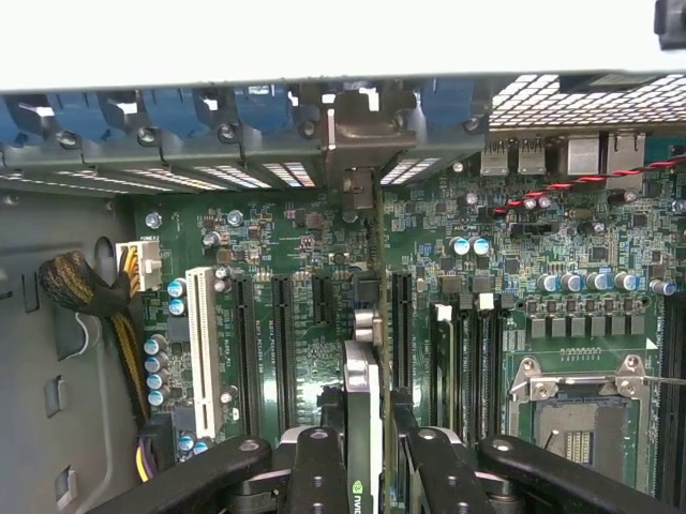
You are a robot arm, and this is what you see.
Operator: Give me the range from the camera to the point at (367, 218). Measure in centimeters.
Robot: 21.6 centimeters.
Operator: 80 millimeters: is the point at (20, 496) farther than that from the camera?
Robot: Yes.
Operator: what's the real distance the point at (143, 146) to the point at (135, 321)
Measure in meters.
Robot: 0.135 meters.
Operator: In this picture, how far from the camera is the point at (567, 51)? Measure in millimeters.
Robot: 65 millimeters.
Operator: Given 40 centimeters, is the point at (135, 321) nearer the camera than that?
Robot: Yes.
